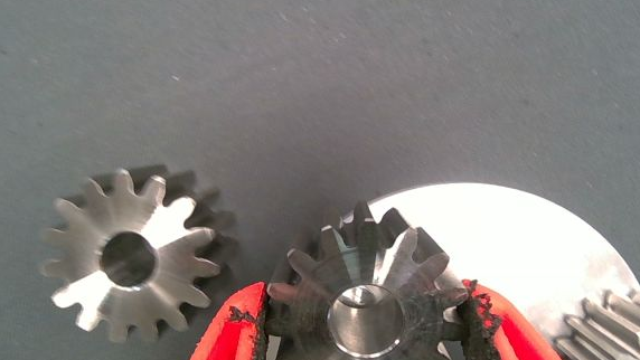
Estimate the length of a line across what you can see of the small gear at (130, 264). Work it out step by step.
Actual span ≈ 4.5 cm
Opposite edges: (124, 170), (135, 328)
Span in pixels = sqrt((135 - 124)^2 + (328 - 170)^2) = 158 px
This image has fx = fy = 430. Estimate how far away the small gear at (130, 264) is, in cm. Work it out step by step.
Depth = focal length * actual span / span in pixels = 430 * 4.5 / 158 = 12.2 cm
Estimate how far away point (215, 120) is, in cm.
14.3
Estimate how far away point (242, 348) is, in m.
0.076
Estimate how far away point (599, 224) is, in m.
0.148
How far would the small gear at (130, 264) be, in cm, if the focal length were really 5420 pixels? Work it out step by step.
Depth = focal length * actual span / span in pixels = 5420 * 4.5 / 158 = 154.4 cm
